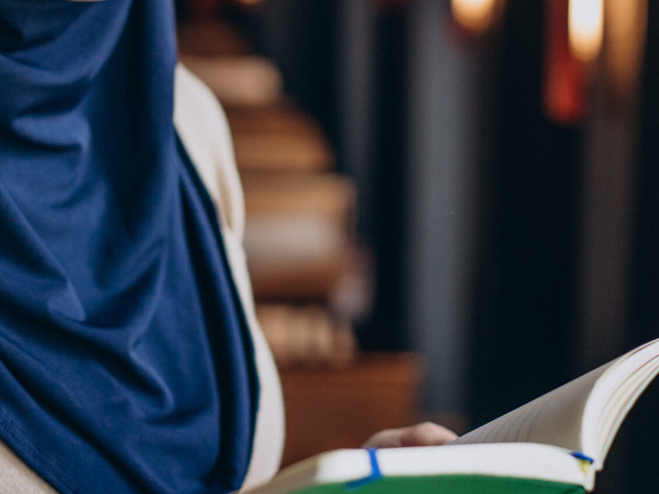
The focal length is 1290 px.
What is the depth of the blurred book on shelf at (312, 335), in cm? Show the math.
Opposite edges: (264, 335), (353, 333)
True size ~ 20.5 cm
Size in the image = sqrt((353 - 264)**2 + (335 - 333)**2) = 89 px
Depth = focal length * true size / size in the image = 1290 * 20.5 / 89 = 297.1 cm
